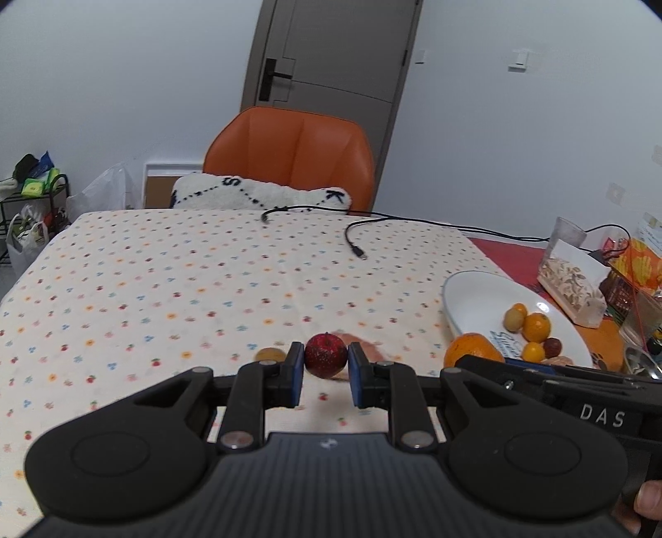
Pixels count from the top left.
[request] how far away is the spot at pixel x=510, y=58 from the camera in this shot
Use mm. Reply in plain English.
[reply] The spot at pixel x=510, y=58 has a depth from the camera of 814 mm.
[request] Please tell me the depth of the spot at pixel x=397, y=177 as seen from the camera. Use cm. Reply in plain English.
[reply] In camera coordinates, the spot at pixel x=397, y=177 has a depth of 165.8 cm.
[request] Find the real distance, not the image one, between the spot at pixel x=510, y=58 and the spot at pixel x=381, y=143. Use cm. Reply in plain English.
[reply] Between the spot at pixel x=510, y=58 and the spot at pixel x=381, y=143, the distance is 98.3 cm.
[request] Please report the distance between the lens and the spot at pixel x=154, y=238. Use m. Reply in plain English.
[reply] From where the picture was taken, the spot at pixel x=154, y=238 is about 0.355 m away.
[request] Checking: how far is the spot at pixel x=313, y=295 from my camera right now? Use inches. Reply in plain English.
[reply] The camera sees the spot at pixel x=313, y=295 at a depth of 12.6 in.
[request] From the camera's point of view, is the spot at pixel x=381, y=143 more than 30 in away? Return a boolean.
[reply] True
